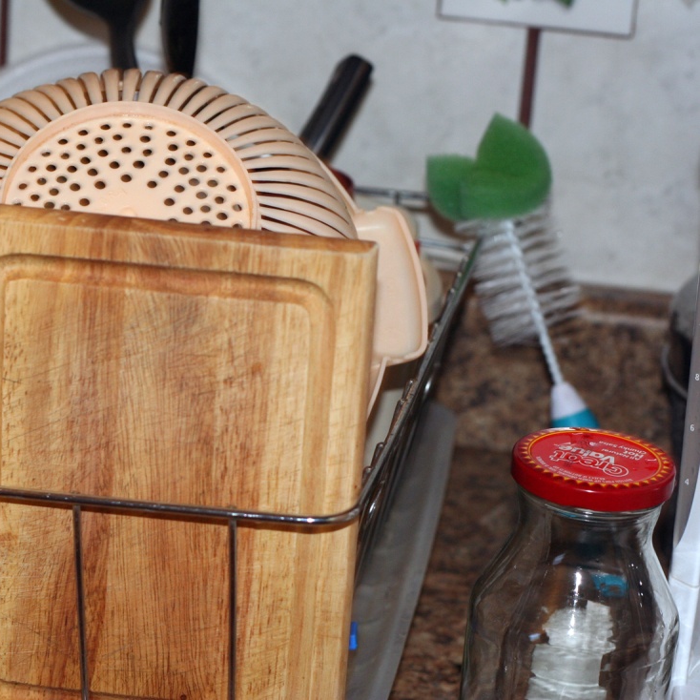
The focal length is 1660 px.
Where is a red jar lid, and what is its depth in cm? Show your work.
Position in the image: (593, 470)
Edge pixels: (513, 460), (672, 481)
Size in pixels = sqrt((672 - 513)^2 + (481 - 460)^2) = 160 px
Physical size: about 6.4 cm
Depth = focal length * physical size / size in pixels = 1660 * 6.4 / 160 = 66.4 cm
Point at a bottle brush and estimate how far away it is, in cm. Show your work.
Position in the image: (513, 247)
Edge pixels: (490, 121), (570, 425)
Size in pixels = sqrt((570 - 490)^2 + (425 - 121)^2) = 314 px
Physical size: about 17.6 cm
Depth = focal length * physical size / size in pixels = 1660 * 17.6 / 314 = 93.0 cm
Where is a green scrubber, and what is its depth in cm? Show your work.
Position in the image: (491, 175)
Edge pixels: (430, 198), (545, 155)
Size in pixels = sqrt((545 - 430)^2 + (198 - 155)^2) = 123 px
Physical size: about 6.7 cm
Depth = focal length * physical size / size in pixels = 1660 * 6.7 / 123 = 90.4 cm
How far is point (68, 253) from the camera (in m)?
0.625
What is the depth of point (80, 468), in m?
0.649
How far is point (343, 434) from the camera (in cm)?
62.8
